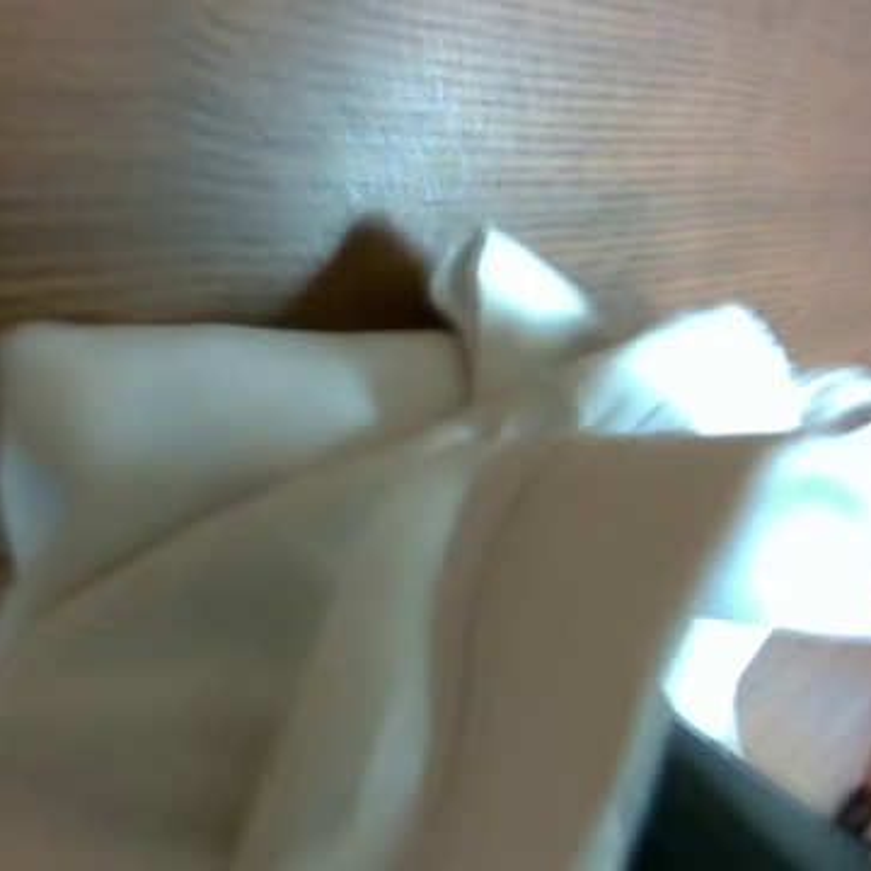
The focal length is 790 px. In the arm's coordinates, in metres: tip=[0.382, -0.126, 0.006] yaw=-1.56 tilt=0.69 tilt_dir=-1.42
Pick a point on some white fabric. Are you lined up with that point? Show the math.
White fabric: pixel (240, 468)
Going straight down, the gripper lands at: (239, 630)
Error right in the picture ≈ -0.006 m
Error up in the picture ≈ 0.031 m
Picture right, in the arm's axes = (cos(yaw), sin(yaw)) = (cos(-1.56), sin(-1.56)) = (0.011, -1.000)
Picture up, in the arm's axes = (-sin(yaw), cos(yaw)) = (1.000, 0.011)
Move = error right · picture right + error up · picture up = -0.006 · (0.011, -1.000) + 0.031 · (1.000, 0.011) = (0.031, 0.006) m
Target = tip + move = (0.382, -0.126) + (0.031, 0.006) = (0.413, -0.120) m
Length of the move = √(0.031² + 0.006²) = 0.032 m
Lined up (within 0.02 m)? 0.032 ≥ 0.02, so no
